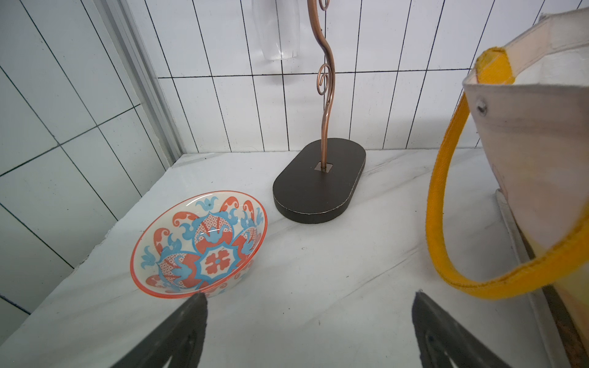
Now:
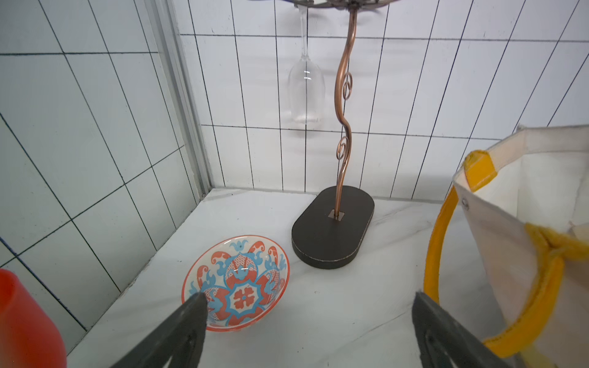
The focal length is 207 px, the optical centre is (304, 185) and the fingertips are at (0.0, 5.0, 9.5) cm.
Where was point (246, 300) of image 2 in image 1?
[220, 264]
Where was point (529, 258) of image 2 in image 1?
[583, 152]
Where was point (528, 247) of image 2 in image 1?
[583, 135]
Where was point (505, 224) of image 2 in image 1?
[547, 109]
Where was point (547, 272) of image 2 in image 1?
out of view
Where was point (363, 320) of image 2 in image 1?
[358, 272]
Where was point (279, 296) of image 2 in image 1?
[254, 251]
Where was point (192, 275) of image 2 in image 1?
[146, 239]
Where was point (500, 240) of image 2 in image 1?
[537, 138]
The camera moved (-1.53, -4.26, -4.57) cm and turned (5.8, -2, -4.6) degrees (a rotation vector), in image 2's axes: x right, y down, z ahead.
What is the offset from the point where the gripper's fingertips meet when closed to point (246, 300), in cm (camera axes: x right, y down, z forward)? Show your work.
In image 1: (220, 264)
Lens distortion: small
Without the rotation = (220, 264) rotated by (-5.8, 2, 4.6) degrees = (218, 281)
Disparity in x = 218 - 246 = -28 px
Pixels from centre = 218 - 304 = -86 px
Depth = (focal length × move right - pixels from centre × move ahead) / disparity = (207 × (-1.53) - (-86) × (-4.57)) / (-28) = (-316.71 - 393.02) / (-28) = -709.73 / (-28) = 25.3 cm
Right of the camera ≈ -7.2 cm
Down from the camera ≈ 13.2 cm
From the fingertips = (right, down, depth) - fingertips = (-7.2, 13.2, 25.3) - (0.0, 5.0, 9.5) = (-7.2, 8.2, 15.8) cm
Between the fingers? no
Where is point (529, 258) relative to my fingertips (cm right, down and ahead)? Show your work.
In image 1: (583, 152)
Lens distortion: small
Without the rotation = (583, 152) rotated by (-5.8, 2, 4.6) degrees = (604, 196)
Disparity in x = 604 - 529 = 75 px
Pixels from centre = 604 - 304 = 300 px
Depth = (focal length × move right - pixels from centre × move ahead) / disparity = (207 × (-1.53) - 300 × (-4.57)) / 75 = (-316.71 - (-1371)) / 75 = 1054.29 / 75 = 14.1 cm
Right of the camera ≈ 15.4 cm
Down from the camera ≈ 4.7 cm
From the fingertips = (right, down, depth) - fingertips = (15.4, 4.7, 14.1) - (0.0, 5.0, 9.5) = (15.4, -0.3, 4.6) cm
Between the fingers? no
